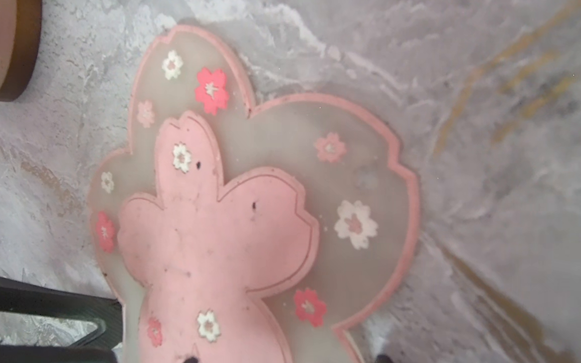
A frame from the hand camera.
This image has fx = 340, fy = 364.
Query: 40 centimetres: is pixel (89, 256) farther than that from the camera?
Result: no
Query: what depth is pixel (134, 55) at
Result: about 13.8 centimetres
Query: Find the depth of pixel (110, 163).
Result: about 15.3 centimetres
